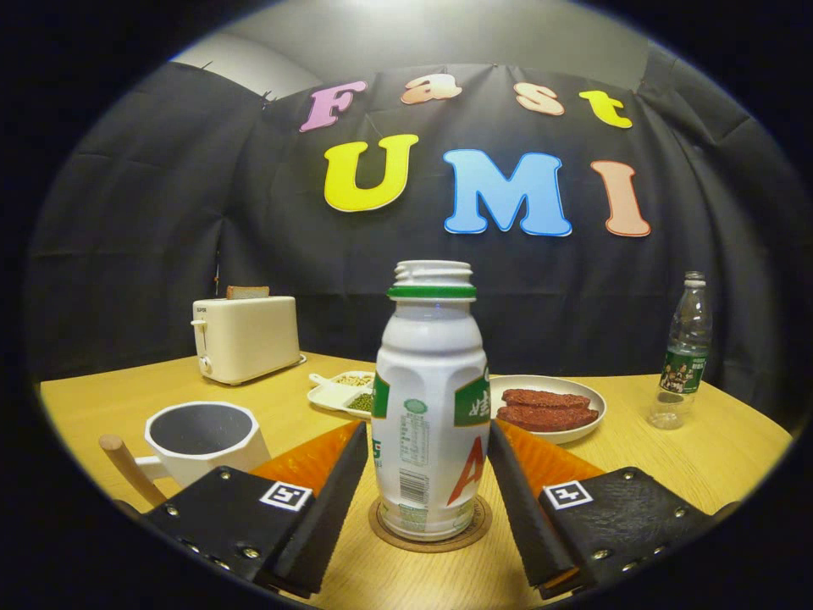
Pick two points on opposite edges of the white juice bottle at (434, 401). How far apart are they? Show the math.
True size ≈ 4.9 cm
Endpoints: (373, 398), (491, 405)
Size in the image = sqrt((491 - 373)^2 + (405 - 398)^2) = 118 px
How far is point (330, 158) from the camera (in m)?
0.674
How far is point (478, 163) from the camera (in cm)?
61.4
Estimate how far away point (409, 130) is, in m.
0.628
